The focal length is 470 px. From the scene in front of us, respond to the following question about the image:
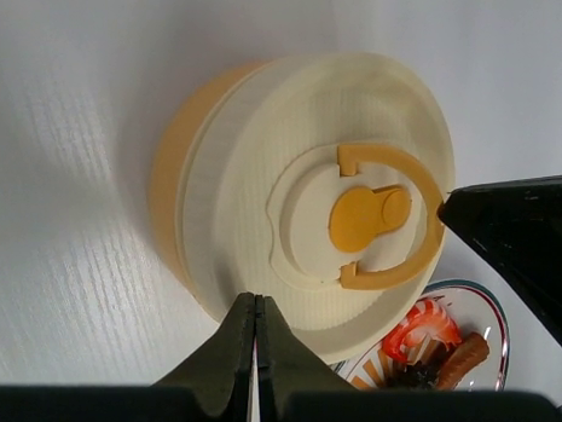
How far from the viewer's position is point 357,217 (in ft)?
0.562

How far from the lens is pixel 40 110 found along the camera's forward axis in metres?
0.167

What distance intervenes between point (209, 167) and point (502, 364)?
314 millimetres

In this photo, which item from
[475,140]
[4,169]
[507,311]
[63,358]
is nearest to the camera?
[4,169]

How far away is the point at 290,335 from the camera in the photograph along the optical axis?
0.105 m

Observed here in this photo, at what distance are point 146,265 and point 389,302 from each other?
0.346 ft

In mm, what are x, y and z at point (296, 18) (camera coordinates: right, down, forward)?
(7, -85, 216)

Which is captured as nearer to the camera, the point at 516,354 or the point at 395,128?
the point at 395,128

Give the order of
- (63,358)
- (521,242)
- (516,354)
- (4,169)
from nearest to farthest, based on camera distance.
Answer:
(521,242) → (4,169) → (63,358) → (516,354)

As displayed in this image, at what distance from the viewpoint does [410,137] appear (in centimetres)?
18.3

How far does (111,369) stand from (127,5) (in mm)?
149

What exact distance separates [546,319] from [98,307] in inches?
6.50

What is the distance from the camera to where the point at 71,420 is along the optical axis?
0.100 ft

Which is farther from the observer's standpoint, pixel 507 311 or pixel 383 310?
pixel 507 311

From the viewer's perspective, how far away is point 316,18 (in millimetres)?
222

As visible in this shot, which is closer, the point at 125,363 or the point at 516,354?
the point at 125,363

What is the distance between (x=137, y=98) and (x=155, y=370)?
0.402 ft

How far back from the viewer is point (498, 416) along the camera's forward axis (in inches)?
1.26

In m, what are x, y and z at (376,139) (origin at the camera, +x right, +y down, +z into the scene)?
(0.034, -0.025, 0.173)

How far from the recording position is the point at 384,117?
0.174m

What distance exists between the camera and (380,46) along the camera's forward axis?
24.7cm

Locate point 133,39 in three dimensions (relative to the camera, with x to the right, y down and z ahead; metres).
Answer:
(-0.055, -0.064, 0.179)

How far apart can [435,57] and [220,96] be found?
6.20 inches
